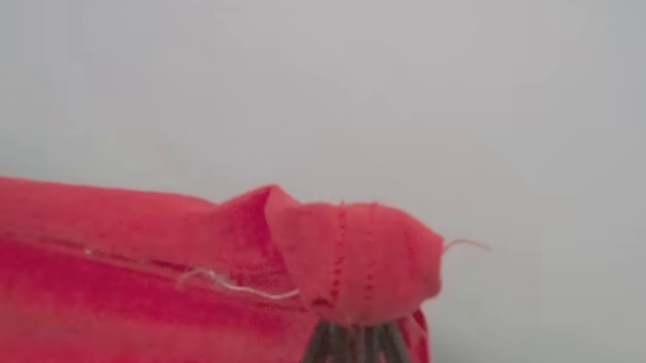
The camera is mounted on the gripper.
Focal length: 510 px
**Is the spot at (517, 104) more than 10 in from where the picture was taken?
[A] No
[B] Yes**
B

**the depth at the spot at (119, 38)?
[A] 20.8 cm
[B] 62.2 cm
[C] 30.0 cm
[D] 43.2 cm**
D

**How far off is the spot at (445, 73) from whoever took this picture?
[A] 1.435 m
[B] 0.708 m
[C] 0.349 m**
C

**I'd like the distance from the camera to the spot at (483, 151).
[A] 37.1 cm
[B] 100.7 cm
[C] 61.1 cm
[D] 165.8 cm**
A

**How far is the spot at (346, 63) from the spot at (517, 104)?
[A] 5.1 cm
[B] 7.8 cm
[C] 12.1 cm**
C

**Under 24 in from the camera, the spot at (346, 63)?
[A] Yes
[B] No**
A

